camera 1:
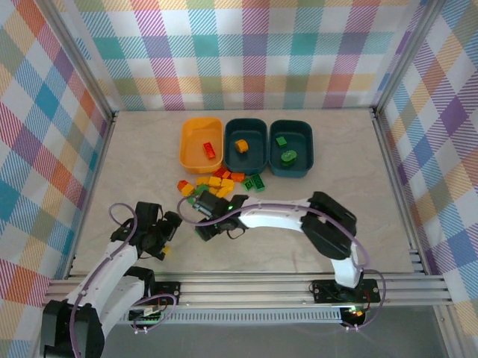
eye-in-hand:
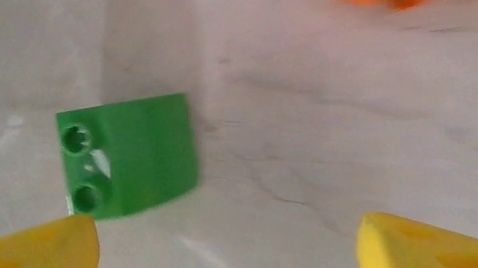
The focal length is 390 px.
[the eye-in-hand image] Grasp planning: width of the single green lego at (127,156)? 42 mm
